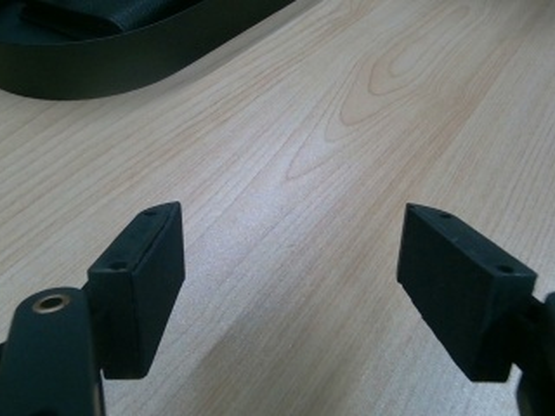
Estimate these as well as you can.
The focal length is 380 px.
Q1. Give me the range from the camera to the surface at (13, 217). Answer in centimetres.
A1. Somewhere near 14.5 cm.

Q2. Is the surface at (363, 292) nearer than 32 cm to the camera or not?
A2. yes

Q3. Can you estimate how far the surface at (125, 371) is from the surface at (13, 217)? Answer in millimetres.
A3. Around 110 mm.

